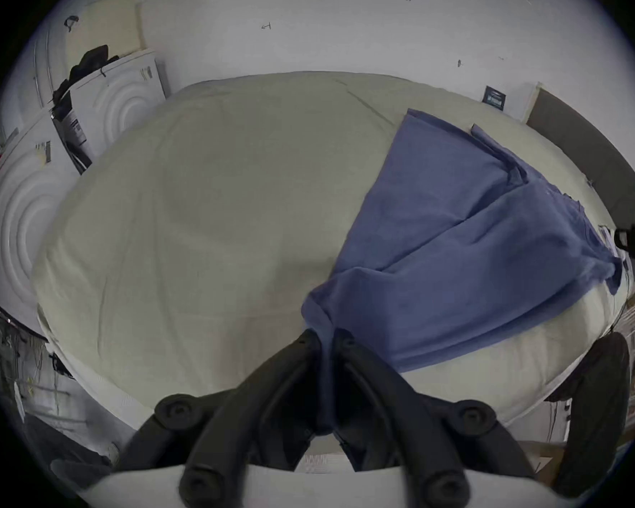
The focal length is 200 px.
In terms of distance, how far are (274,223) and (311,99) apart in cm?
36.0

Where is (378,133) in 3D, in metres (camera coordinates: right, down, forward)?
(0.091, -0.184, 0.266)

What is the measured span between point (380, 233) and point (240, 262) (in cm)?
11.8

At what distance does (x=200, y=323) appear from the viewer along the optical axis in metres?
0.13

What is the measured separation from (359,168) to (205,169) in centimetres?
19.8

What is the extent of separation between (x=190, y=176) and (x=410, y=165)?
0.28 metres

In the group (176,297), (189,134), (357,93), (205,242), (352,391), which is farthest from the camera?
(357,93)

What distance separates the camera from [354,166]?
21.9 centimetres

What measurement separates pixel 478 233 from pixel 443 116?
15.28 inches

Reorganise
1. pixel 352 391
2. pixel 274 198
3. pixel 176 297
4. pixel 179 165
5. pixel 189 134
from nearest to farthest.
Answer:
1. pixel 352 391
2. pixel 176 297
3. pixel 274 198
4. pixel 179 165
5. pixel 189 134

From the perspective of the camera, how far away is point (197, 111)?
37.9 cm

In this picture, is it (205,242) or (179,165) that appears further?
(179,165)

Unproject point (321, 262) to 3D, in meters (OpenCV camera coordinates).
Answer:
(0.003, 0.006, 0.157)

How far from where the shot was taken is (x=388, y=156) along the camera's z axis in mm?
229

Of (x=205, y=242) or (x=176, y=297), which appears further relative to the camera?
(x=205, y=242)

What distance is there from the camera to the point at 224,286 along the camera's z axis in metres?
0.15

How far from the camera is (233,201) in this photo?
0.19 meters

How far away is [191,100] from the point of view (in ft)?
1.55

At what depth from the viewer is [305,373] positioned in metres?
0.08

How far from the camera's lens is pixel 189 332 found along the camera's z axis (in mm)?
127

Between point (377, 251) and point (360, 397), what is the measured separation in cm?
11.8

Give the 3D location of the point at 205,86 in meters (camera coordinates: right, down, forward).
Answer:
(-0.499, -0.713, 0.594)
